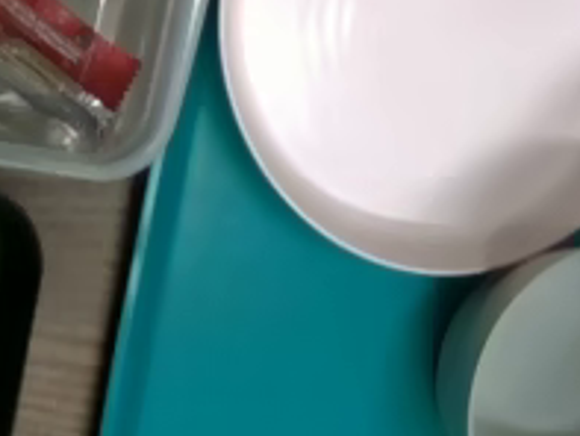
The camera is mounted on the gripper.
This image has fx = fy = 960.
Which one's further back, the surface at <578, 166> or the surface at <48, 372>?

The surface at <578, 166>, it's more distant.

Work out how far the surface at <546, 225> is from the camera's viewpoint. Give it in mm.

About 398 mm.

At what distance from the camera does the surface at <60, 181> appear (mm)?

I'd estimate 342 mm.

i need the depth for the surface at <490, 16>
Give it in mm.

390 mm from the camera.

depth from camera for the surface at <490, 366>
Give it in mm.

Approximately 407 mm.

